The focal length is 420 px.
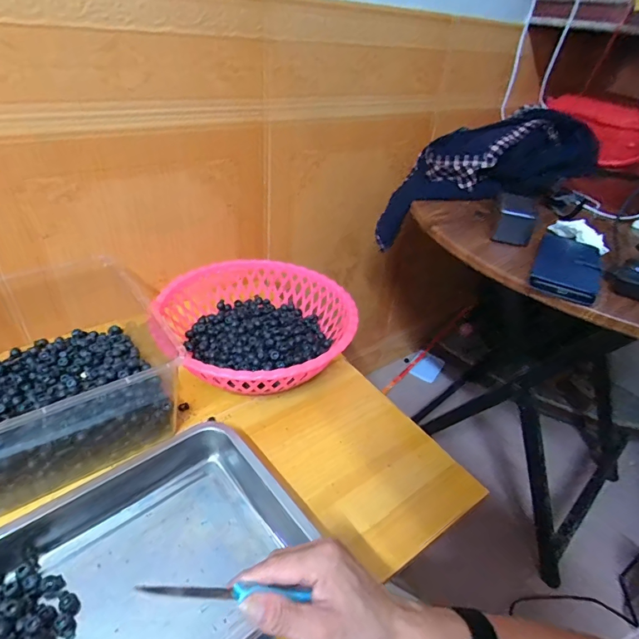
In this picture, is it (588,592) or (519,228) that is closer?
(519,228)

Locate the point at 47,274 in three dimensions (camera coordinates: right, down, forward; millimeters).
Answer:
(-422, -69, 648)

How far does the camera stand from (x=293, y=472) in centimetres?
53.6

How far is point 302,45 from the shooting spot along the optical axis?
71.5cm

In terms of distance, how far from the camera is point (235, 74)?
0.67 m

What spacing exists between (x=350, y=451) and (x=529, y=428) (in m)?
0.48

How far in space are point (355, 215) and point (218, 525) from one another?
2.384ft

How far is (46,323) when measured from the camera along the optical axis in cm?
67.0

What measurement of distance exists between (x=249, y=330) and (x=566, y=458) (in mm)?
1108

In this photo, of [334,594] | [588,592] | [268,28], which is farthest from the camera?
[588,592]

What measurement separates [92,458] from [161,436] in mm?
83

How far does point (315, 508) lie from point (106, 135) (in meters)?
0.59

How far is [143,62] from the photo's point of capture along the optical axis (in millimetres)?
584

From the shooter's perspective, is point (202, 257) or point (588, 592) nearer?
point (202, 257)

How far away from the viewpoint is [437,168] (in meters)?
0.77

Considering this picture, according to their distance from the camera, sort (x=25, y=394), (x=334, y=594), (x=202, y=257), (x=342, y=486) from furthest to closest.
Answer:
(x=202, y=257) → (x=25, y=394) → (x=342, y=486) → (x=334, y=594)

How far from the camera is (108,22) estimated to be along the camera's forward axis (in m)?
0.55

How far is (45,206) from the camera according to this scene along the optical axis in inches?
23.89

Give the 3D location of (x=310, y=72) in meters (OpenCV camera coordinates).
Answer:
(-0.016, -0.448, 0.759)

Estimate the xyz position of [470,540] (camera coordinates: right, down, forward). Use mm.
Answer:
(365, 535, 1010)

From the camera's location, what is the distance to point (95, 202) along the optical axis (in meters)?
0.65

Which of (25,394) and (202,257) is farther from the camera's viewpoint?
(202,257)

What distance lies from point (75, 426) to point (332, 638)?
0.35 meters
